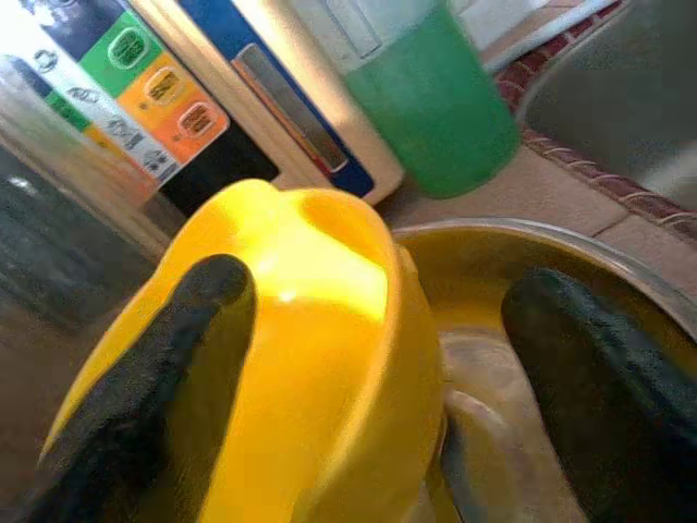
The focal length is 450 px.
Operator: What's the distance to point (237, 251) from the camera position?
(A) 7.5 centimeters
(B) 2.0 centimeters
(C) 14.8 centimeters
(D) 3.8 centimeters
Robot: C
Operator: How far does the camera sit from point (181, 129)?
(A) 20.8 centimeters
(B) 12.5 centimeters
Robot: A
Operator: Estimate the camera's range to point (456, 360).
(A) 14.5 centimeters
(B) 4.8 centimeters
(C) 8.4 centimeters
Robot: A
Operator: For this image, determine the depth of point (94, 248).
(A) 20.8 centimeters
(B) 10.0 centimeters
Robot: A
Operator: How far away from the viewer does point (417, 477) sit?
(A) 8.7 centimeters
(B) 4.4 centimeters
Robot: A
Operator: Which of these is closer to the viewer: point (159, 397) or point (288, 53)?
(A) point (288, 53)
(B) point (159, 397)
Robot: B
